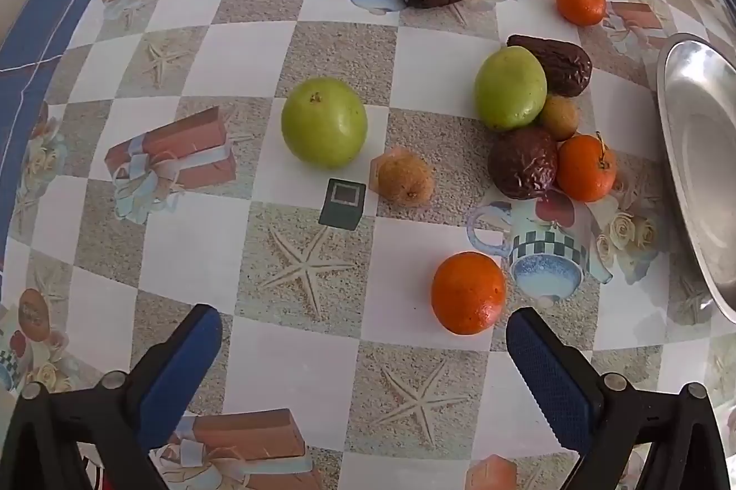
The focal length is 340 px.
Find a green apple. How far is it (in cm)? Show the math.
Location: (322, 115)
Opposite edges: (310, 163), (338, 79)
Span in pixels = √((338 − 310)² + (163 − 79)²) = 89 px
Physical span ≈ 3.8 cm
Distance from the camera = focal length × physical span ÷ span in pixels = 340 × 3.8 ÷ 89 = 14.5 cm
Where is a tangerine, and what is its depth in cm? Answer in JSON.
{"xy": [586, 165], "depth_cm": 14.3}
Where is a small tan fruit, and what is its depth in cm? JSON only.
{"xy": [558, 117], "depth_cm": 15.5}
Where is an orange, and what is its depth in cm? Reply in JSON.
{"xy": [468, 291], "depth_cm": 13.0}
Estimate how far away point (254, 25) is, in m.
0.199
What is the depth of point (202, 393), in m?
0.153
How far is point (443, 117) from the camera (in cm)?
18.0
